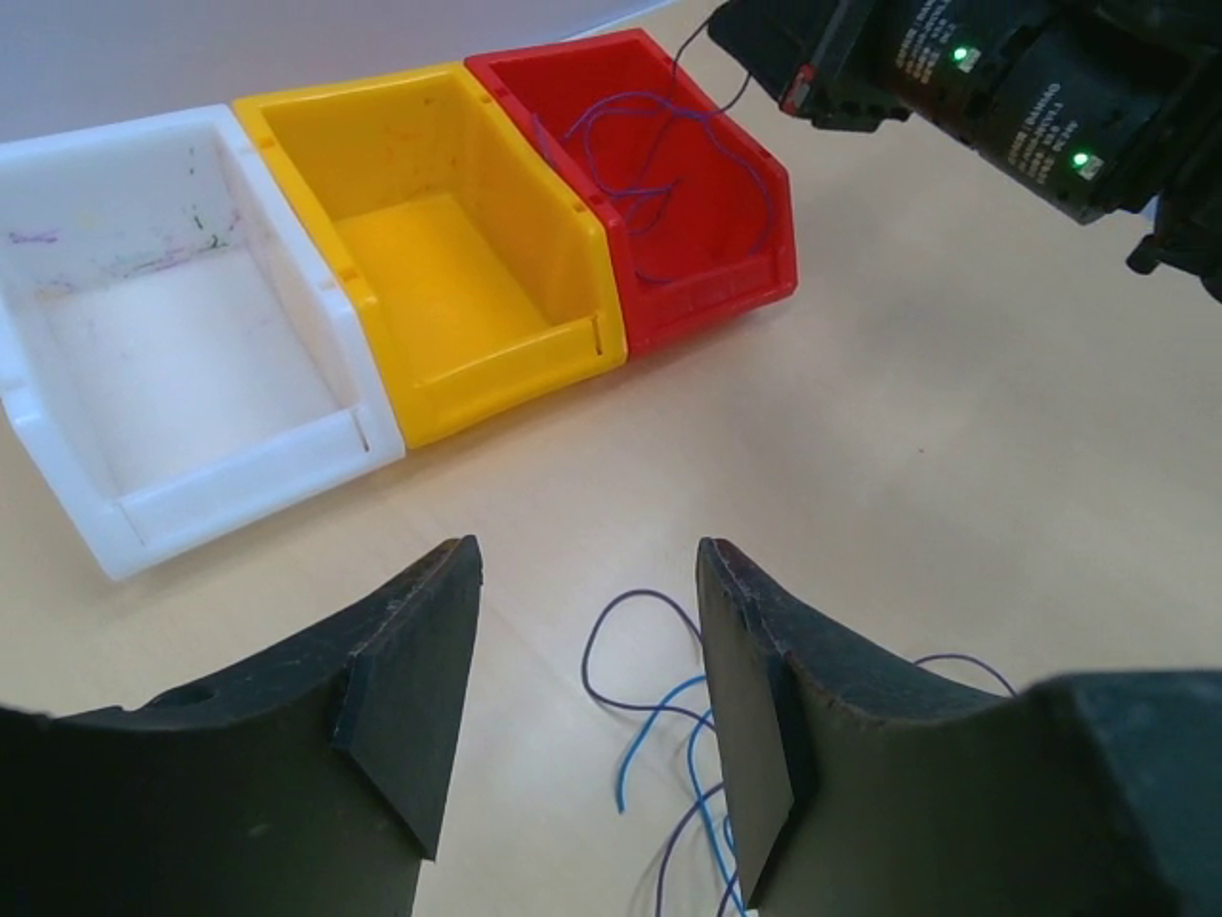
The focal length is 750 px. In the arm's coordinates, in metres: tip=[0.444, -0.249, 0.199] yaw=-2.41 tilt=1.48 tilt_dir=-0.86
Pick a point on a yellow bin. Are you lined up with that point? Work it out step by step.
Yellow bin: at (468, 258)
Spot straight below the gripper: (525, 761)
Gap right in the image ≈ -0.049 m
Gap up in the image ≈ 0.267 m
Image right, in the arm's axes = (cos(yaw), sin(yaw)) = (cos(-2.41), sin(-2.41)) = (-0.744, -0.668)
Image up, in the arm's axes = (-sin(yaw), cos(yaw)) = (0.668, -0.744)
Move = gap right × image right + gap up × image up = -0.049 × (-0.744, -0.668) + 0.267 × (0.668, -0.744) = (0.215, -0.166) m
Goal = tip + move = (0.444, -0.249) + (0.215, -0.166) = (0.659, -0.415) m
Distance to move = √(0.215² + (-0.166)²) = 0.272 m
Lined up (within 0.02 m)? 0.272 ≥ 0.02, so no
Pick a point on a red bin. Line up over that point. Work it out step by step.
Red bin: at (690, 195)
Spot straight below the gripper: (525, 761)
Gap right in the image ≈ 0.077 m
Gap up in the image ≈ 0.318 m
Image right, in the arm's axes = (cos(yaw), sin(yaw)) = (cos(-2.41), sin(-2.41)) = (-0.744, -0.668)
Image up, in the arm's axes = (-sin(yaw), cos(yaw)) = (0.668, -0.744)
Move = gap right × image right + gap up × image up = 0.077 × (-0.744, -0.668) + 0.318 × (0.668, -0.744) = (0.155, -0.288) m
Goal = tip + move = (0.444, -0.249) + (0.155, -0.288) = (0.599, -0.537) m
Distance to move = √(0.155² + (-0.288)²) = 0.327 m
Lined up to begin with (within 0.02 m)? 0.327 ≥ 0.02, so no
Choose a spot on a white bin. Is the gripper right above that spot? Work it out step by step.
White bin: at (193, 390)
Spot straight below the gripper: (525, 761)
Gap right in the image ≈ -0.166 m
Gap up in the image ≈ 0.157 m
Image right, in the arm's axes = (cos(yaw), sin(yaw)) = (cos(-2.41), sin(-2.41)) = (-0.744, -0.668)
Image up, in the arm's axes = (-sin(yaw), cos(yaw)) = (0.668, -0.744)
Move = gap right × image right + gap up × image up = -0.166 × (-0.744, -0.668) + 0.157 × (0.668, -0.744) = (0.228, -0.006) m
Goal = tip + move = (0.444, -0.249) + (0.228, -0.006) = (0.672, -0.255) m
Distance to move = √(0.228² + (-0.006)²) = 0.228 m
Lined up (within 0.02 m)? 0.228 ≥ 0.02, so no
